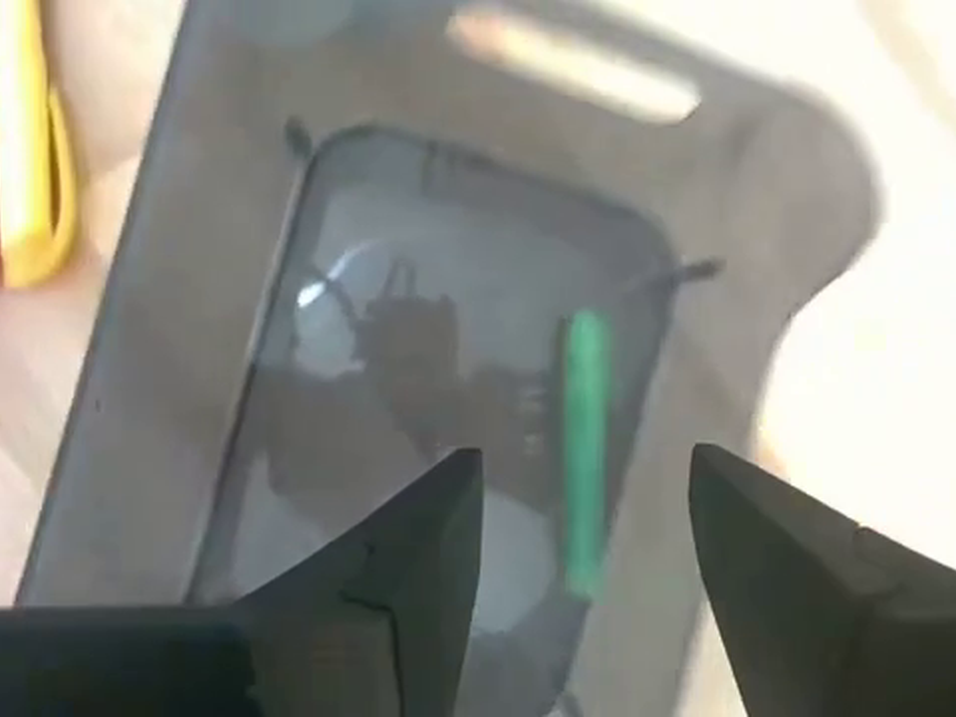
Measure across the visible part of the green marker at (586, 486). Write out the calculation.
Real size ≈ 9.4 cm
Edge pixels: (586, 311), (586, 600)
Apparent size = 600 - 311 = 289 px
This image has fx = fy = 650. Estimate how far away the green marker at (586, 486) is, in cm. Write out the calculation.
Distance from the camera = focal length * real size / apparent size = 650 * 9.4 / 289 = 21.1 cm
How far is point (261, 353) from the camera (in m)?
0.190
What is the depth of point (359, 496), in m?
0.196
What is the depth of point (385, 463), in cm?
19.8
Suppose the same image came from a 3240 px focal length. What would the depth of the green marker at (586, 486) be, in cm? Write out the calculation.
Distance from the camera = focal length * real size / apparent size = 3240 * 9.4 / 289 = 105.4 cm
